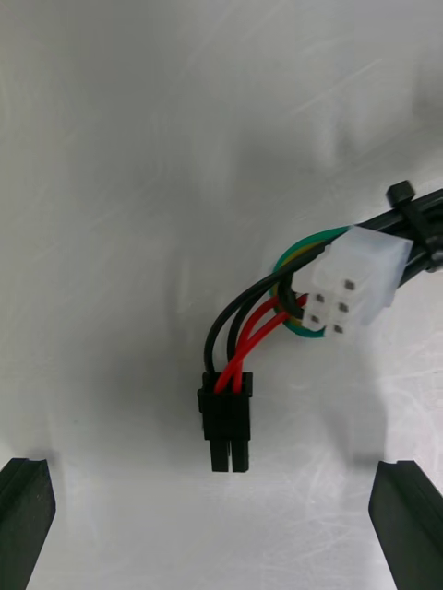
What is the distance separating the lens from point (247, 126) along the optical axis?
0.087m

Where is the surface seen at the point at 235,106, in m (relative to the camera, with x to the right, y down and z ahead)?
(0.005, -0.045, 0.086)

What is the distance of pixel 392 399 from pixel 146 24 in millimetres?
117

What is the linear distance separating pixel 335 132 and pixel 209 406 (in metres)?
0.075

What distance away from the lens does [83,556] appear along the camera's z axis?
12.0cm

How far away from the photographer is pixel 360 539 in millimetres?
119

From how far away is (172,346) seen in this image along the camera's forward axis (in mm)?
101

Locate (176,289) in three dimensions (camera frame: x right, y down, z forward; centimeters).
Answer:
(-1.1, -0.2, 9.7)

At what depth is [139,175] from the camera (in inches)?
3.54

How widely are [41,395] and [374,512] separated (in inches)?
3.96

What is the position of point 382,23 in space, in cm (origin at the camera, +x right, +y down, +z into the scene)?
(3.8, -6.2, 8.1)

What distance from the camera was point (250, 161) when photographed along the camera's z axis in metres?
0.089

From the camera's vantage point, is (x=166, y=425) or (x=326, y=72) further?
(x=166, y=425)

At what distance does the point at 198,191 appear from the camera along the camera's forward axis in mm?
91

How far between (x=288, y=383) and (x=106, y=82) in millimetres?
91

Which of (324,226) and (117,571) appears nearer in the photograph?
(324,226)

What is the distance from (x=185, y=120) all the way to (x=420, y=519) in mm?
105

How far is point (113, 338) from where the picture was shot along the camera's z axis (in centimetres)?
10.1

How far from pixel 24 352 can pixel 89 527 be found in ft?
0.208

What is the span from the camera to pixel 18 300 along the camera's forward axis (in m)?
0.098

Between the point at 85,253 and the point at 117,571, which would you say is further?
the point at 117,571
